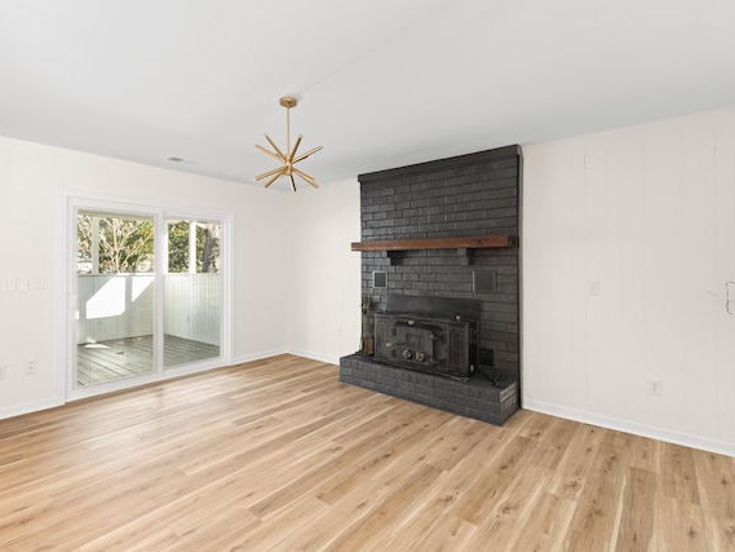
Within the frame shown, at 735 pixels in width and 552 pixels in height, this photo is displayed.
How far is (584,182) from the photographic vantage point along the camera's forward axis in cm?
340

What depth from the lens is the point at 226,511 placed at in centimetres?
209

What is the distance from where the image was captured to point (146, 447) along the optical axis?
9.12 feet

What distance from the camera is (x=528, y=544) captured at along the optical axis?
1.88 metres

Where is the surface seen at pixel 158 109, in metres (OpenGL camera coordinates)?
(-1.50, 1.19, -2.75)

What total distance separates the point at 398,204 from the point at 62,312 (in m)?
3.56

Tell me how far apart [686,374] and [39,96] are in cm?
496

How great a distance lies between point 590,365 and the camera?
134 inches

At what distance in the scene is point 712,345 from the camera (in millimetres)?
2896

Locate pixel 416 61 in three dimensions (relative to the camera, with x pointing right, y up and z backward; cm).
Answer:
(27, 118, -217)

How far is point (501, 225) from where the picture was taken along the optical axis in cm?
375

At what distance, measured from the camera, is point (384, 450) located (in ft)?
9.22

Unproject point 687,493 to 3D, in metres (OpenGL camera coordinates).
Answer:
(1.87, -1.27, -2.34)

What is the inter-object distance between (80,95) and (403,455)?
3.24 metres

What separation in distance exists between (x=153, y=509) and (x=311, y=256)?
3778 millimetres

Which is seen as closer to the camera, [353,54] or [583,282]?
[353,54]

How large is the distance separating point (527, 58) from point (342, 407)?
3028 mm

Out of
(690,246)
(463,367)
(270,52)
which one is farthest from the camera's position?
(463,367)

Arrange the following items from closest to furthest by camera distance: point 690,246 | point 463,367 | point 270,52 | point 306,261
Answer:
point 270,52, point 690,246, point 463,367, point 306,261

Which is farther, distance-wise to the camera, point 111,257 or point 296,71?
point 111,257

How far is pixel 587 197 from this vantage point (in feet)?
11.1

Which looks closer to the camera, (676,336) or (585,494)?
(585,494)

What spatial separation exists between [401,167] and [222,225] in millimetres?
2447
